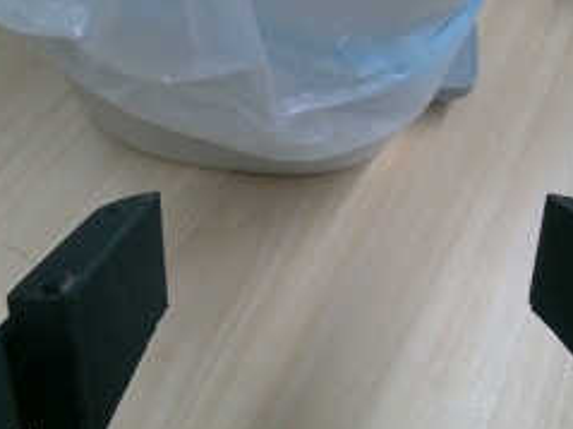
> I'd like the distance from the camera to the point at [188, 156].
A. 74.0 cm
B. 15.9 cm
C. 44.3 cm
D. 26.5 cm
D.
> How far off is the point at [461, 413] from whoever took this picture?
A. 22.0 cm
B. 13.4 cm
A.
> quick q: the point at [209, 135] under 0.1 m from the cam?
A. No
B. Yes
A.
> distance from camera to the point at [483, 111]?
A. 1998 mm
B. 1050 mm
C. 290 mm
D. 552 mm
C.
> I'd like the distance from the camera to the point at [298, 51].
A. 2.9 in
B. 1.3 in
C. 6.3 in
C.
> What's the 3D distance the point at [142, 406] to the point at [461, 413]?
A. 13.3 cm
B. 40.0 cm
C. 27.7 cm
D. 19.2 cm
A.
